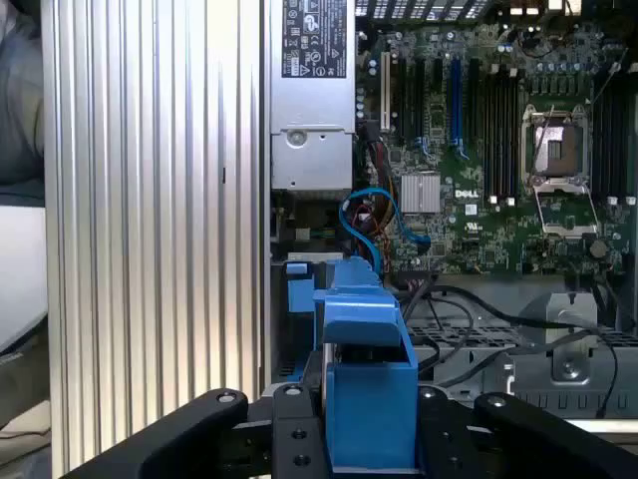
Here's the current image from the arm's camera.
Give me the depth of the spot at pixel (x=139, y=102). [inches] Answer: approximately 18.2 inches
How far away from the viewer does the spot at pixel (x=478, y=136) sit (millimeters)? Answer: approximately 445 millimeters
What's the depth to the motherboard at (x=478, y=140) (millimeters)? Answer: approximately 446 millimeters
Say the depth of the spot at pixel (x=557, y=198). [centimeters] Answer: approximately 45.2 centimeters
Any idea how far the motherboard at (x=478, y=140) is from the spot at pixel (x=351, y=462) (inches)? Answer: approximately 16.8 inches
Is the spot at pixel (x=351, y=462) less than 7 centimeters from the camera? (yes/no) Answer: no
